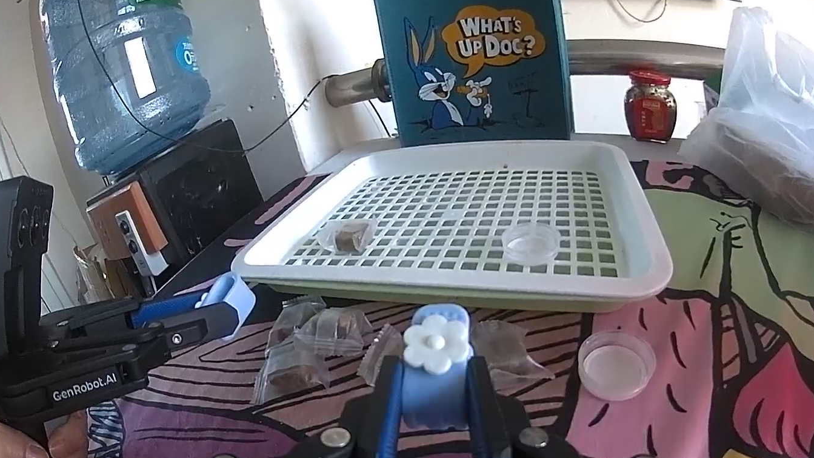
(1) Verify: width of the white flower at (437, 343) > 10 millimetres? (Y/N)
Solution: Y
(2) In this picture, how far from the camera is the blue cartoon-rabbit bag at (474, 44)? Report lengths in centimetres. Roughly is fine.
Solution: About 44 centimetres
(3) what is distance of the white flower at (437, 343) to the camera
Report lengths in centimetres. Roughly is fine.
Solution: About 12 centimetres
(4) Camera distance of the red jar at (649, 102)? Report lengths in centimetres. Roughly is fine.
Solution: About 42 centimetres
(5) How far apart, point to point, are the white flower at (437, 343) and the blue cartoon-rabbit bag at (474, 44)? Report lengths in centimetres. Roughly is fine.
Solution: About 47 centimetres
